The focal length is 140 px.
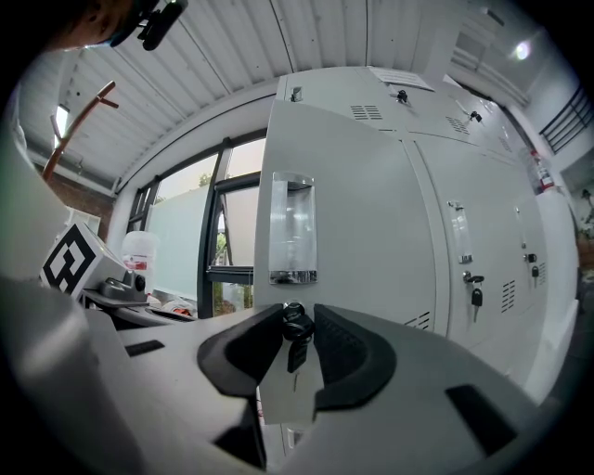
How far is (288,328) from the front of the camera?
0.317ft

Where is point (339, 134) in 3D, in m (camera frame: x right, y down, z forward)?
(0.084, -0.211, 0.249)

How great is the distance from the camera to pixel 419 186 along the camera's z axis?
0.192 m

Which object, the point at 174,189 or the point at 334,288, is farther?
the point at 174,189

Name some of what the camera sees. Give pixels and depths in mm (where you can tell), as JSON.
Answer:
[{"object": "recessed handle", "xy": [291, 228]}, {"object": "locker door", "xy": [353, 232], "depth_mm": 204}]

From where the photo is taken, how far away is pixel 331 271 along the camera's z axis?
19.9 centimetres

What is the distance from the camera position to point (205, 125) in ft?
3.947

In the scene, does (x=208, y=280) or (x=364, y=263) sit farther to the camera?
(x=208, y=280)

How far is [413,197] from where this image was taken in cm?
19.2

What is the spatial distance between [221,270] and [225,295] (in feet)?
1.212

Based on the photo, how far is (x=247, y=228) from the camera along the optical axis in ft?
4.037

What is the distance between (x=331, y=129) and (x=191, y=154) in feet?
7.303

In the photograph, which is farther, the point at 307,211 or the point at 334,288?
the point at 307,211

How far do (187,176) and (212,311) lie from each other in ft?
5.729

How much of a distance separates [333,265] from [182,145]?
2375mm

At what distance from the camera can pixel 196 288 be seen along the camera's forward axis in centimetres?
112.8

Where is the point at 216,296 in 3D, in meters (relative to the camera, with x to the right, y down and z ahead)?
(-0.776, 0.571, 1.156)

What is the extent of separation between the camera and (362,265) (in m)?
0.191
